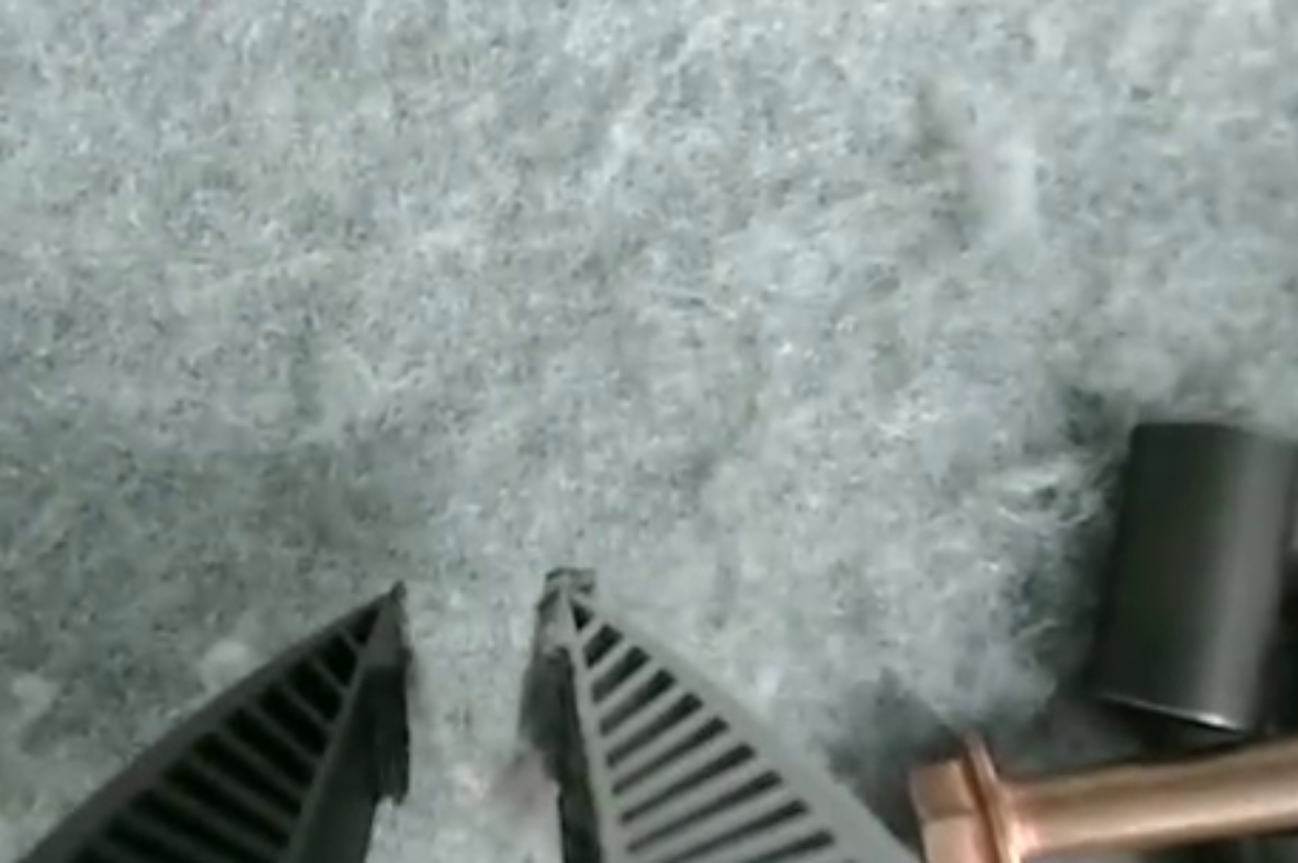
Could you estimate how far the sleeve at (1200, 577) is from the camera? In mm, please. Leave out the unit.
139
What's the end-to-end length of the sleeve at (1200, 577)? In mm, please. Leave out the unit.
33
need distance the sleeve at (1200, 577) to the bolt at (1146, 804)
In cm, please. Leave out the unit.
2.5
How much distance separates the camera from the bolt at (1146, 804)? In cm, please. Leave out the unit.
13.5
